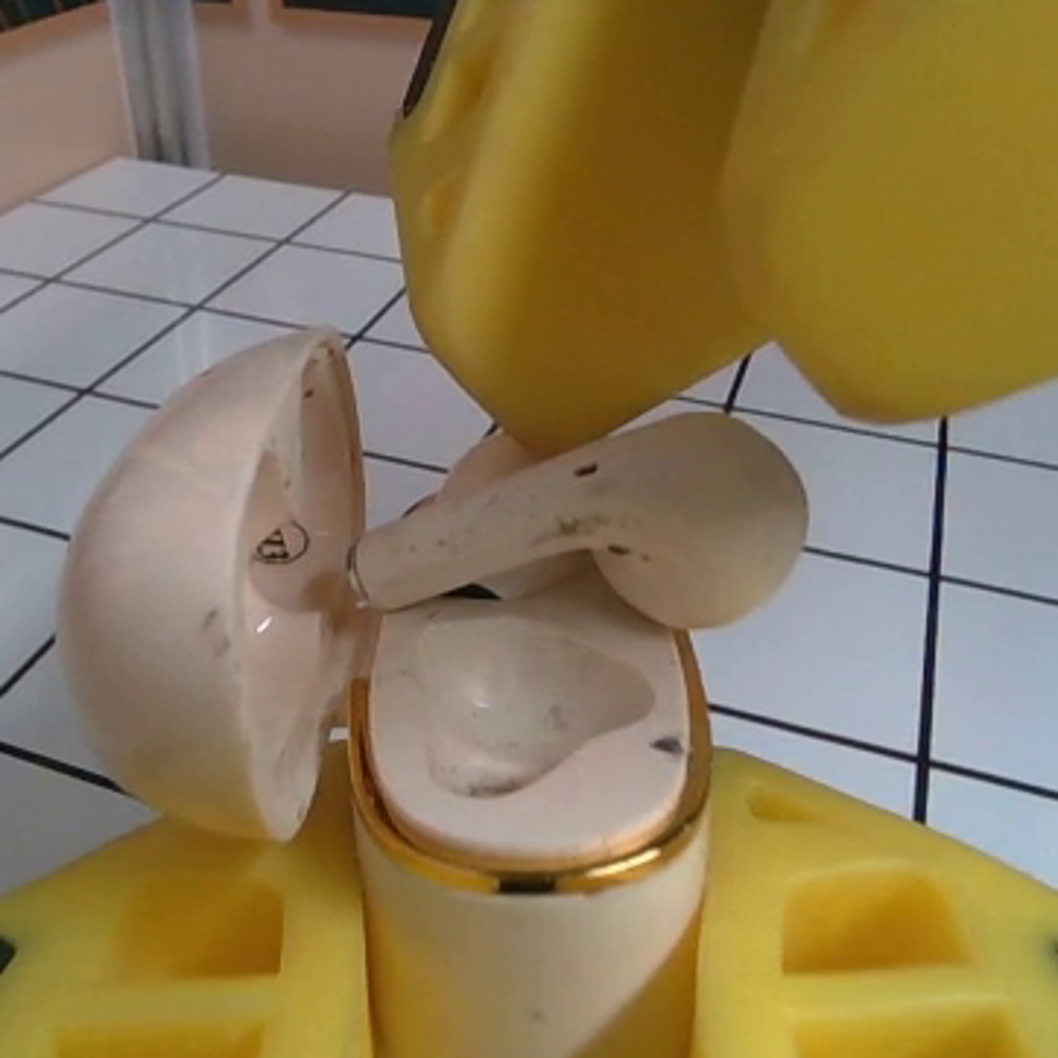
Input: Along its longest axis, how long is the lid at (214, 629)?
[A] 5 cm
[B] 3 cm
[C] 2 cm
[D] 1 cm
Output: [B]
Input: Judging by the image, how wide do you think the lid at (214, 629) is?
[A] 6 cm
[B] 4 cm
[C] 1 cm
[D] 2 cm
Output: [D]
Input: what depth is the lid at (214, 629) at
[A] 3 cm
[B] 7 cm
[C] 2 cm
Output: [B]
